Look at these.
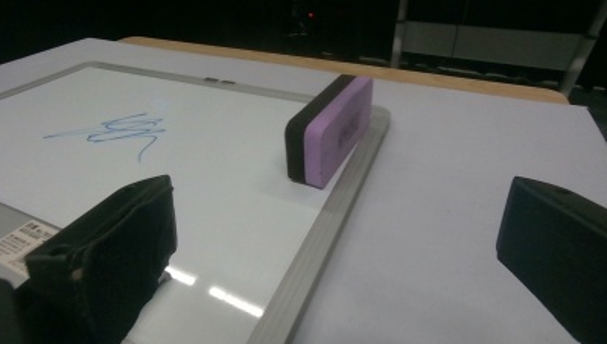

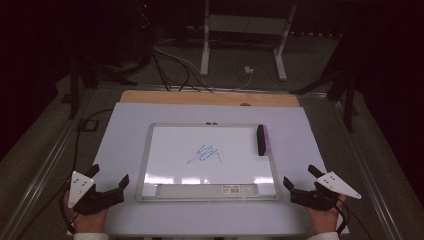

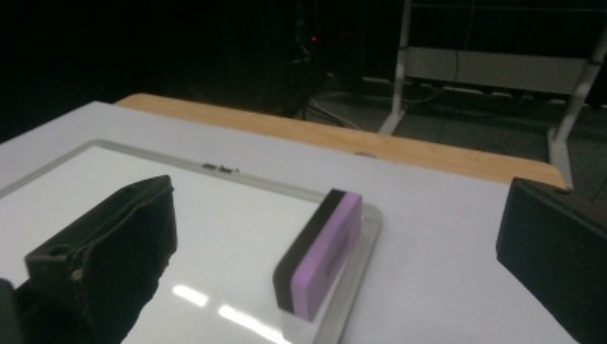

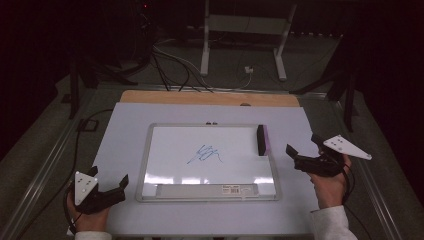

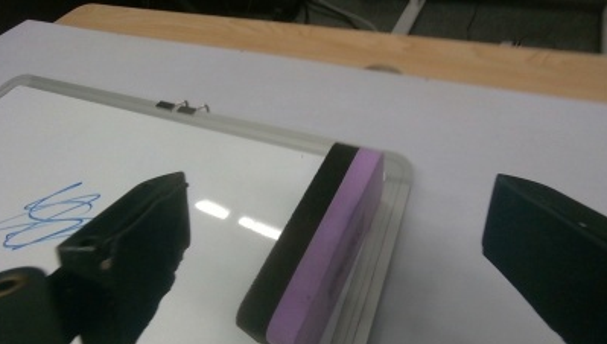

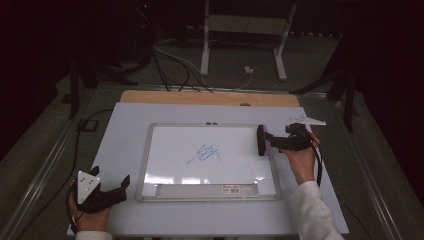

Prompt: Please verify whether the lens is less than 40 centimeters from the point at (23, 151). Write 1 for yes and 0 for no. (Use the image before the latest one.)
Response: 1

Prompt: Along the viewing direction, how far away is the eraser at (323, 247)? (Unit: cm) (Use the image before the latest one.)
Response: about 14.9 centimeters

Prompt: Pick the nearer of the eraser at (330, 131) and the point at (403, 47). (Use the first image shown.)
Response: the eraser at (330, 131)

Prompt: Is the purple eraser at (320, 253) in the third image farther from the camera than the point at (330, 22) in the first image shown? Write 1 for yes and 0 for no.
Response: 0

